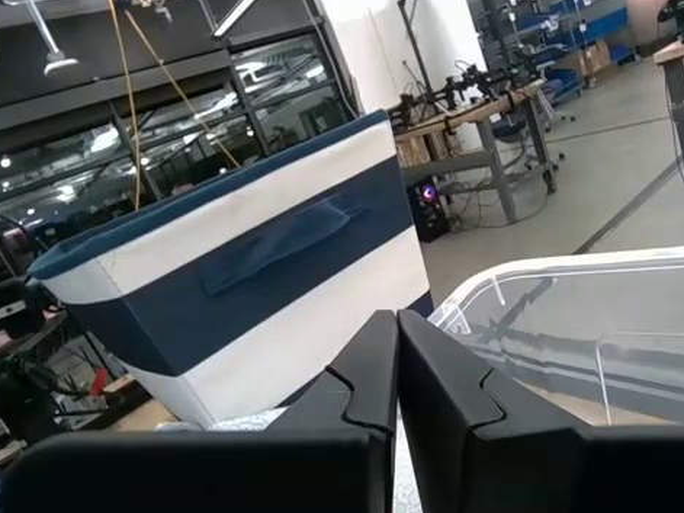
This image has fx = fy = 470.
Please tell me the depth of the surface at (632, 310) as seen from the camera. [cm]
25.1
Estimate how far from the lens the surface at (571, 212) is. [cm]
306.8
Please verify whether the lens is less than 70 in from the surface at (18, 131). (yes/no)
no
